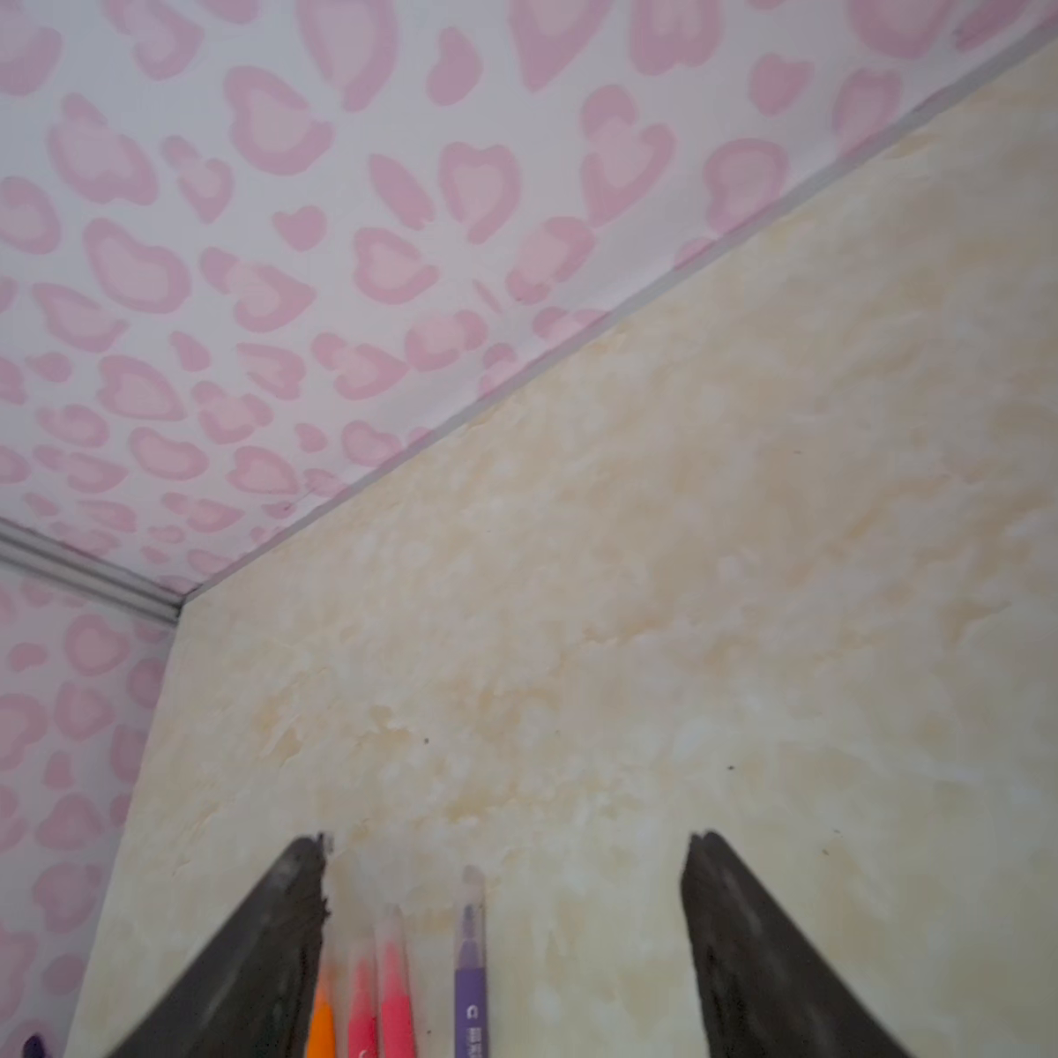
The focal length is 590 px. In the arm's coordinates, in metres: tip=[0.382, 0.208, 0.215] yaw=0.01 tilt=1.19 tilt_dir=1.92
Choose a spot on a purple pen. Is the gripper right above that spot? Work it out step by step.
Purple pen: pixel (472, 905)
Spot straight below the gripper: (833, 921)
Offset right in the image ≈ -0.178 m
Offset up in the image ≈ 0.013 m
Image right, in the arm's axes = (cos(yaw), sin(yaw)) = (cos(0.01), sin(0.01)) = (1.000, 0.010)
Image up, in the arm's axes = (-sin(yaw), cos(yaw)) = (-0.010, 1.000)
Move = offset right * image right + offset up * image up = -0.178 * (1.000, 0.010) + 0.013 * (-0.010, 1.000) = (-0.178, 0.011) m
Goal = tip + move = (0.382, 0.208) + (-0.178, 0.011) = (0.204, 0.219) m
Distance to move = sqrt((-0.178)^2 + 0.011^2) = 0.178 m
Lined up (within 0.02 m)? 0.178 >= 0.02, so no
